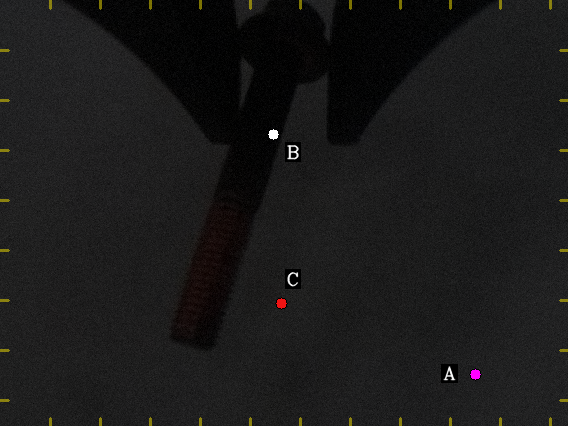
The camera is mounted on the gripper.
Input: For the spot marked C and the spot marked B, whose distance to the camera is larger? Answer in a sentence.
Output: The spot marked C is further away.
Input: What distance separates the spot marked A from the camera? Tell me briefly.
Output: 11.3 centimeters.
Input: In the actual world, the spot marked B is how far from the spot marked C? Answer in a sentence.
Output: I'd say 4.6 centimeters.
